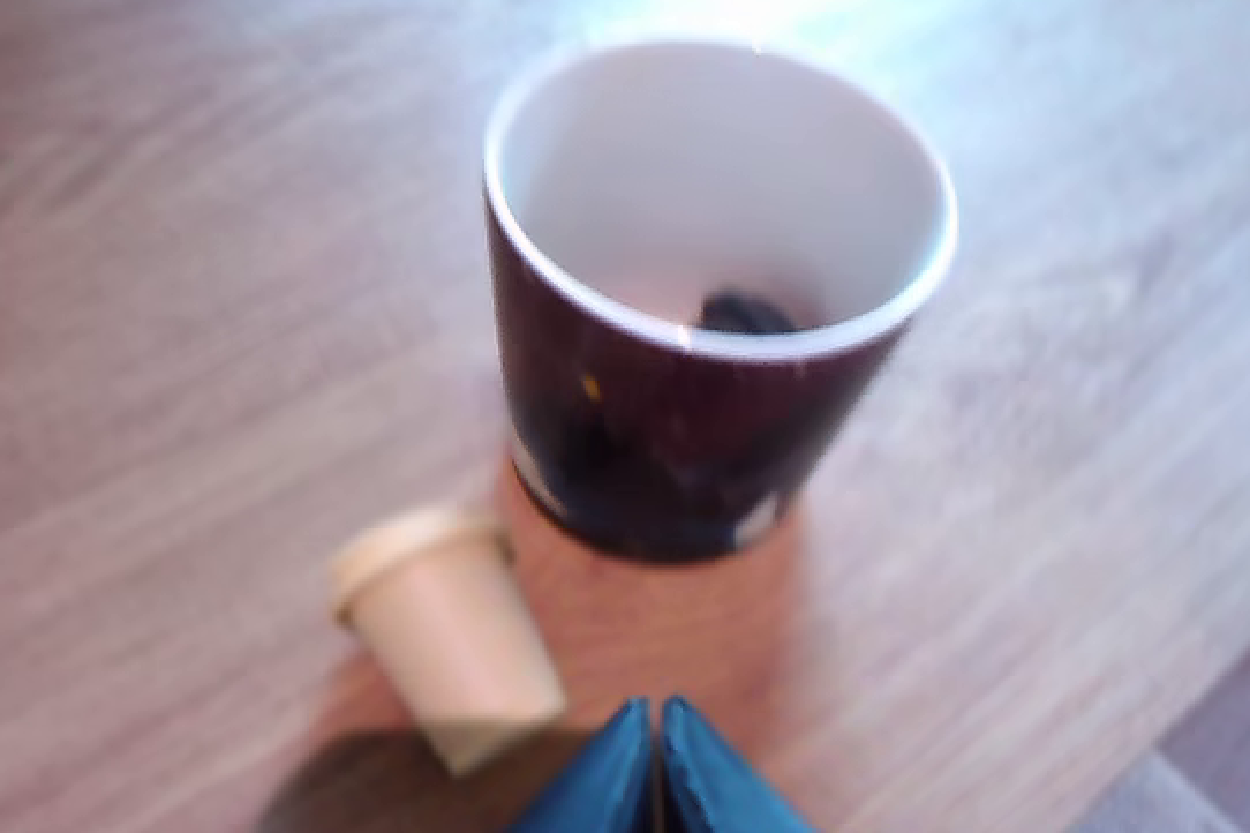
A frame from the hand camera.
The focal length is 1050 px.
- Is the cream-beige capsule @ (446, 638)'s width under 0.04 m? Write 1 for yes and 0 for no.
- 1
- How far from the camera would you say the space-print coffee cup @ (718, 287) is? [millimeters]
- Depth: 232 mm.
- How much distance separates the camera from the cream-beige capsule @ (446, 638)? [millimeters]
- It's roughly 182 mm from the lens.
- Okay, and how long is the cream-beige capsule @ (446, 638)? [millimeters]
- My estimate is 45 mm.
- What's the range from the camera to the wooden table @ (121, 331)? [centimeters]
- That's 24.7 cm.
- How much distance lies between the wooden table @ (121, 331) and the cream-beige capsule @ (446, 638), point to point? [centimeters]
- Around 12.4 cm.
